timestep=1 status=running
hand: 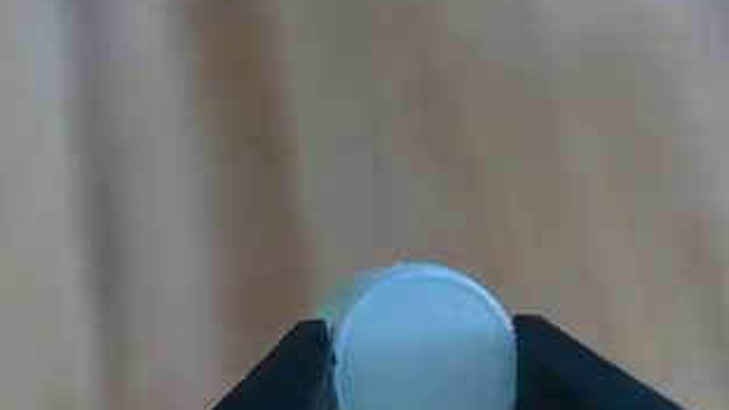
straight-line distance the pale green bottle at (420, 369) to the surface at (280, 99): 246 mm
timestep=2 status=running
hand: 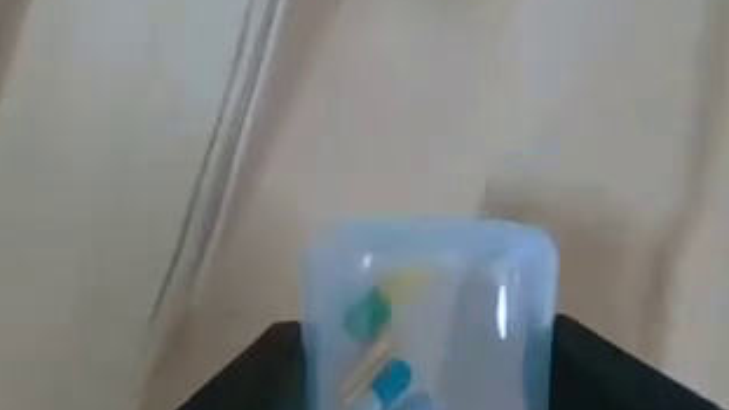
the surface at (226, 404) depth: 77 mm
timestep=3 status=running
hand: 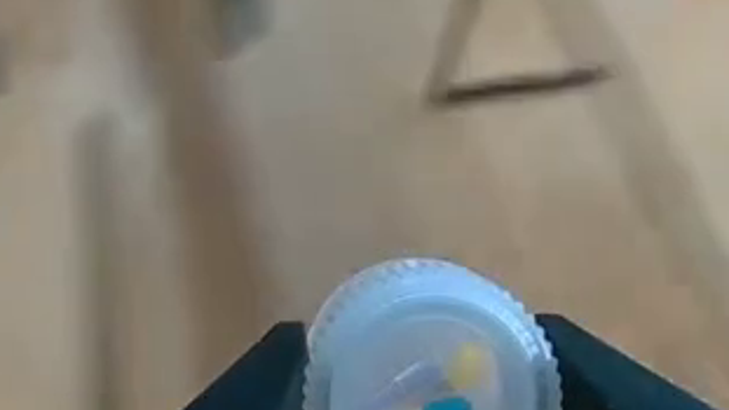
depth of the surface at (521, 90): 456 mm
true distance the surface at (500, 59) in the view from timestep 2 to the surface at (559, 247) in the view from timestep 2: 37 mm
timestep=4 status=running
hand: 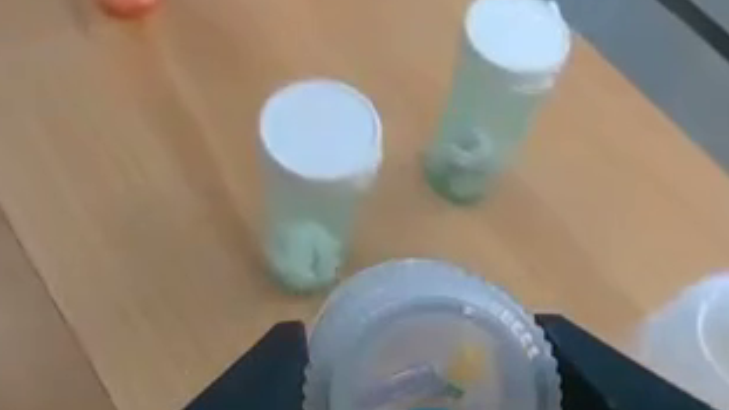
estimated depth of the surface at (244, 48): 252 mm
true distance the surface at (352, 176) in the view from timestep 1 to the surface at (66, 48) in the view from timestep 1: 133 mm
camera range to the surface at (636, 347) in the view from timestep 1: 339 mm
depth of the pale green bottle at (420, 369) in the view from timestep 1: 101 mm
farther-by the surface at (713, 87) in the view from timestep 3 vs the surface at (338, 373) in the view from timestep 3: 177 mm
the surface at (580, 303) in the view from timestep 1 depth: 339 mm
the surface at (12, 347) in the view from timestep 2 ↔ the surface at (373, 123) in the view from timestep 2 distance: 74 mm
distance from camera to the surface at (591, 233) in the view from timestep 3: 404 mm
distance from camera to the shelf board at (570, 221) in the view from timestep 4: 232 mm
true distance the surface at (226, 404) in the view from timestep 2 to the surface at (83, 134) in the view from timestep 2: 74 mm
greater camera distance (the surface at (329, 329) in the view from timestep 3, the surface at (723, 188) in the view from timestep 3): the surface at (723, 188) in the view from timestep 3
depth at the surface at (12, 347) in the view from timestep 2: 127 mm
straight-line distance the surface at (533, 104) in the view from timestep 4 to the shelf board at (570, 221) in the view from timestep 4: 57 mm
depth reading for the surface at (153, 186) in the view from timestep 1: 311 mm
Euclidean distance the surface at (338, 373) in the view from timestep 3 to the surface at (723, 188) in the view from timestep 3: 191 mm
